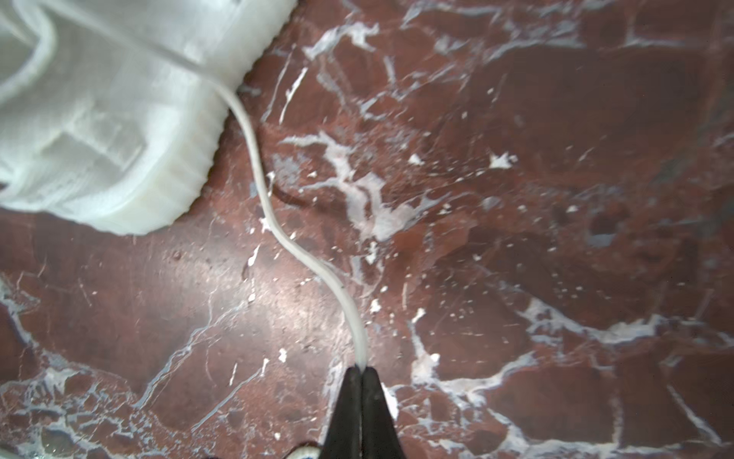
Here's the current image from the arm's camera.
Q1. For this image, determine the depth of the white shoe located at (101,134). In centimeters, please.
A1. 10.1

